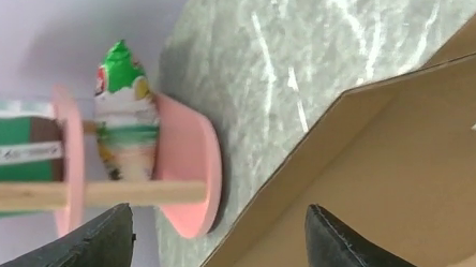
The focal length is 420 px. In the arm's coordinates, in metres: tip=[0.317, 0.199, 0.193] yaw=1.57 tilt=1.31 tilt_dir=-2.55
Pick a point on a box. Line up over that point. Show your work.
Box: pixel (441, 160)
Where the gripper would land: (454, 208)
Error right in the picture ≈ 0.016 m, ignoring height (the point only appears left of the landing spot because of the viewpoint)
Error up in the picture ≈ 0.021 m
Picture right, in the arm's axes = (cos(yaw), sin(yaw)) = (cos(1.57), sin(1.57)) = (0.001, 1.000)
Picture up, in the arm's axes = (-sin(yaw), cos(yaw)) = (-1.000, 0.001)
Move = error right × picture right + error up × picture up = 0.016 × (0.001, 1.000) + 0.021 × (-1.000, 0.001) = (-0.021, 0.016) m
New position = tip + move = (0.317, 0.199) + (-0.021, 0.016) = (0.296, 0.215) m
Distance to move = √((-0.021)² + 0.016²) = 0.026 m
Already lined up (within 0.02 m)? 0.026 ≥ 0.02, so no
